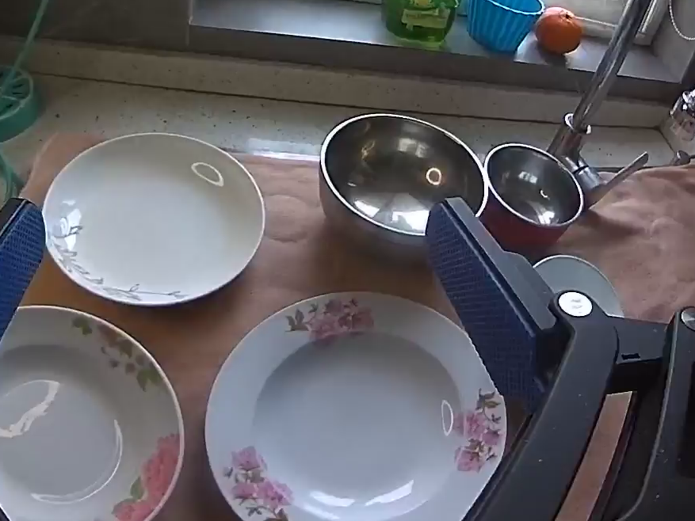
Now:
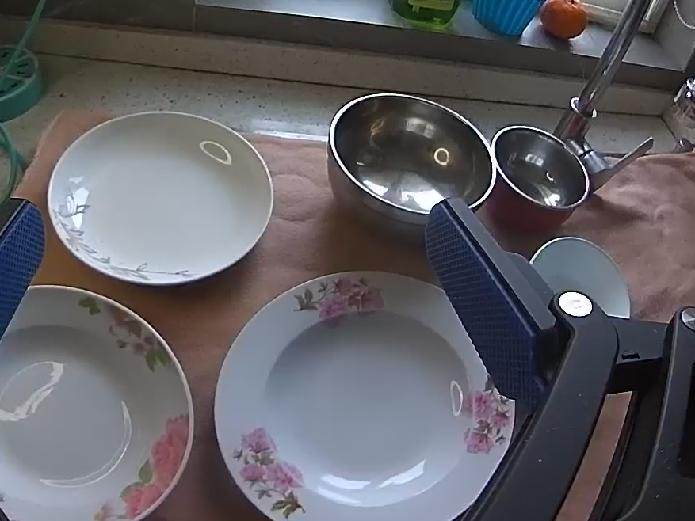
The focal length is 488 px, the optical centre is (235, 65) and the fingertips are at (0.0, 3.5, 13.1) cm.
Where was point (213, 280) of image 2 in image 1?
[205, 301]
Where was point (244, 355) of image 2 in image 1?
[235, 375]
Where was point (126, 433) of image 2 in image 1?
[117, 451]
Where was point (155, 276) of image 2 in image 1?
[147, 297]
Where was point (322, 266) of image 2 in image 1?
[313, 287]
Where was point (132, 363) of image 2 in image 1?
[124, 382]
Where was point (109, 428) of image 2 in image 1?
[101, 446]
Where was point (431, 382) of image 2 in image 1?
[421, 402]
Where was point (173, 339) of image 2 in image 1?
[164, 359]
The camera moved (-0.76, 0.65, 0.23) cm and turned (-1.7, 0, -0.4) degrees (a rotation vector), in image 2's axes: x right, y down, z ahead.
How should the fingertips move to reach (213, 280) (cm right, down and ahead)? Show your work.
Match in image 1: (205, 301)
Lens distortion: too large to triangulate
Depth by eye ≈ 34.0 cm
Right of the camera ≈ -1.6 cm
Down from the camera ≈ 16.1 cm
From the fingertips = (right, down, depth) − fingertips = (-1.6, 16.1, 34.0) − (0.0, 3.5, 13.1) = (-1.6, 12.6, 20.9) cm
Between the fingers? no
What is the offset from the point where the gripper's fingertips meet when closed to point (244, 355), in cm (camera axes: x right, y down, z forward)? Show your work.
Match in image 1: (235, 375)
Lens distortion: too large to triangulate
Depth by eye ≈ 27.2 cm
Right of the camera ≈ 0.6 cm
Down from the camera ≈ 18.5 cm
From the fingertips = (right, down, depth) − fingertips = (0.6, 18.5, 27.2) − (0.0, 3.5, 13.1) = (0.6, 15.0, 14.1) cm
Between the fingers? no
